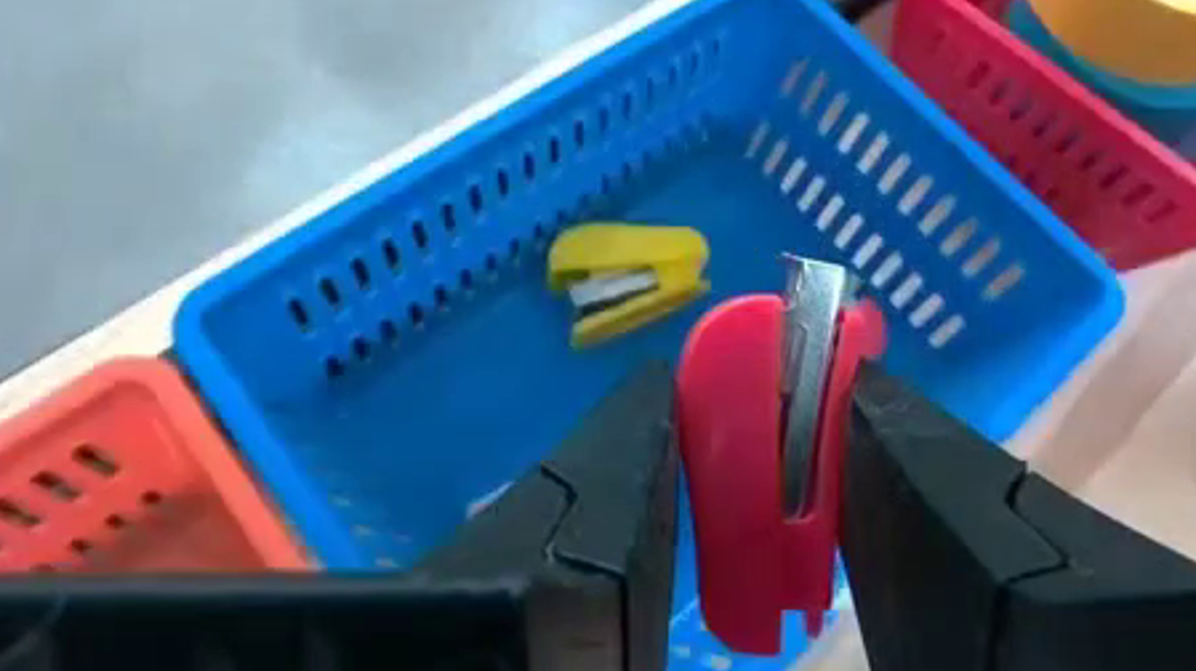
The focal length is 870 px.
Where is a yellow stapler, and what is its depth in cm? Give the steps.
Location: (624, 267)
Edges: (563, 292), (707, 244)
Size in pixels = sqrt((707 - 563)^2 + (292 - 244)^2) = 152 px
Actual size ≈ 3.6 cm
Depth = focal length * actual size / size in pixels = 870 * 3.6 / 152 = 20.6 cm
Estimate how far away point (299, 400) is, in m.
0.17
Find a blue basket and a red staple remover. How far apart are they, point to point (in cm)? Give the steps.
Blue basket: pixel (392, 379), depth ≈ 19.3 cm
Red staple remover: pixel (771, 352), depth ≈ 9.2 cm
Difference in the image plane ≈ 7.5 cm
Depth difference = 19.3 - 9.2 = 10.1 cm
Straight-line distance = sqrt(difference in the image plane^2 + depth difference^2) = sqrt(7.5^2 + 10.1^2) = 12.6 cm
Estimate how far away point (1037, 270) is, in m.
0.19
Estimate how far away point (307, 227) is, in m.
0.15
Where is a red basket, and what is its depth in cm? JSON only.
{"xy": [1152, 203], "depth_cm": 21.2}
